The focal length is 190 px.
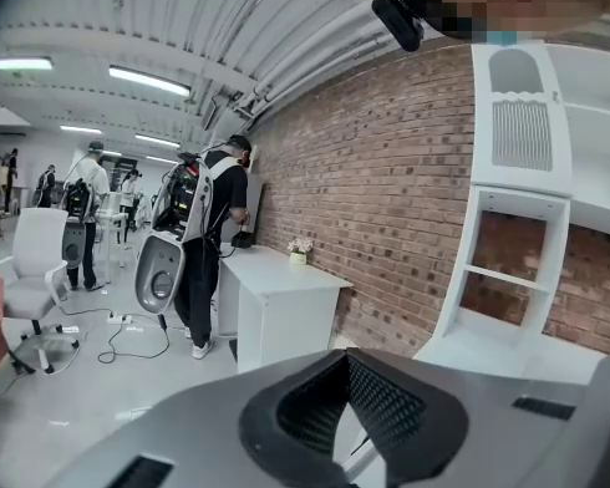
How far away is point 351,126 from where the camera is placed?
1.23m

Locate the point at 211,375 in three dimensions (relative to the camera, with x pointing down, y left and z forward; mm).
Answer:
(817, 629, 1018)

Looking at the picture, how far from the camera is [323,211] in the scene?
1390 mm

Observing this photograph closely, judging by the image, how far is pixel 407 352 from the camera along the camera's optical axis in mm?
785

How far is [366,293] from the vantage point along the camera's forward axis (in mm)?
1026

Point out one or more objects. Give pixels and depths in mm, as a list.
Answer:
- brick wall [364, 182]: 1107 mm

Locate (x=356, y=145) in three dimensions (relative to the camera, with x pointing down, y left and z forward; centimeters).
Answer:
(-68.8, -33.5, 117.8)

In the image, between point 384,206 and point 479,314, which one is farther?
point 384,206

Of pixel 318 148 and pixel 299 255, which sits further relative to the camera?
pixel 318 148

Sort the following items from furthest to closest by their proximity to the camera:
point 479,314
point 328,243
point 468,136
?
point 328,243 > point 468,136 > point 479,314

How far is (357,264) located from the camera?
1.10 meters

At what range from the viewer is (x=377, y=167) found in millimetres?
1031

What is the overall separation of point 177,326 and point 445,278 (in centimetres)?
195.2

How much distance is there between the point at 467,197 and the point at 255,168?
2.57 m

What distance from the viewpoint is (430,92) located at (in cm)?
76.1

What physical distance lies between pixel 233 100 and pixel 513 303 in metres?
3.94

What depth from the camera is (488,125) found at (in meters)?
0.35

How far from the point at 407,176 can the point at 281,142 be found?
165.0 cm
